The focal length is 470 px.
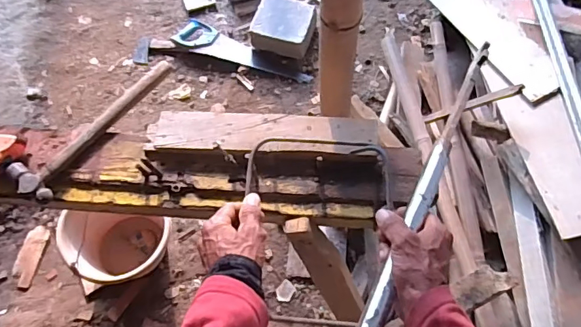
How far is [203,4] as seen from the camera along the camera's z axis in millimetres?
2073

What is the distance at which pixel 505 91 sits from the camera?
55.68 inches

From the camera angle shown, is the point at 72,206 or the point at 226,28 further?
the point at 226,28

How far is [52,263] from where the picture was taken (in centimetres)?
159.1

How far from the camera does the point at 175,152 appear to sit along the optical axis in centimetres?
70.2

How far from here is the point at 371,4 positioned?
77.14 inches

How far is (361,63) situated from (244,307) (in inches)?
58.72

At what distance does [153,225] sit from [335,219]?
104.8 cm

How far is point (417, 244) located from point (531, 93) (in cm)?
114.6

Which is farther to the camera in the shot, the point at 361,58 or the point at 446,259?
the point at 361,58

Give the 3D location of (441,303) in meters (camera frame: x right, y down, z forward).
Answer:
(0.149, 0.138, 0.462)

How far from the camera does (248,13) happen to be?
2.018m

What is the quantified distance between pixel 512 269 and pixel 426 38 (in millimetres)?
933

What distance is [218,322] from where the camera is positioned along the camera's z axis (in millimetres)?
444

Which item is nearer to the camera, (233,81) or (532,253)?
(532,253)

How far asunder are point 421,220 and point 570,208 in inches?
36.20

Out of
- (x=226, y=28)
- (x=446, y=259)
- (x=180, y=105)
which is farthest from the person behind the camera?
(x=226, y=28)

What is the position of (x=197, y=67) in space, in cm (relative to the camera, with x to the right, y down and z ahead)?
(-36.2, -38.1, 189.9)

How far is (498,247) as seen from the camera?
141.3cm

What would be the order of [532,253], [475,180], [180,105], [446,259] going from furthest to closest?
[180,105] → [475,180] → [532,253] → [446,259]

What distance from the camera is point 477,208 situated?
1.426 meters

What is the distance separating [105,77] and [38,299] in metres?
0.862

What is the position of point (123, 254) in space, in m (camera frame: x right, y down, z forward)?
(-0.519, 0.285, 1.545)
